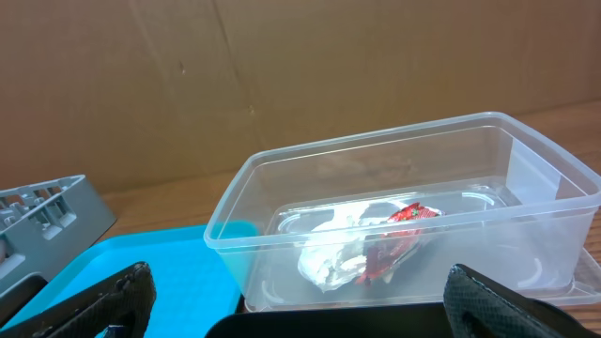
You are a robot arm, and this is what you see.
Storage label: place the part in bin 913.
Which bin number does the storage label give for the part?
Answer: bin 913
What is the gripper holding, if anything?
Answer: nothing
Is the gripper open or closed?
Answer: open
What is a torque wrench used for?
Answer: It tightens a bolt or nut to a set torque.
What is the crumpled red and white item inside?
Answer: a clear plastic bin
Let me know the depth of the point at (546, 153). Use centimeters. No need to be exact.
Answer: 27cm
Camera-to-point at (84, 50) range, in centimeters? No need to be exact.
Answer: 58cm
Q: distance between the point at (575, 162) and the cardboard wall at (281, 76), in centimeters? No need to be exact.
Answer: 45cm
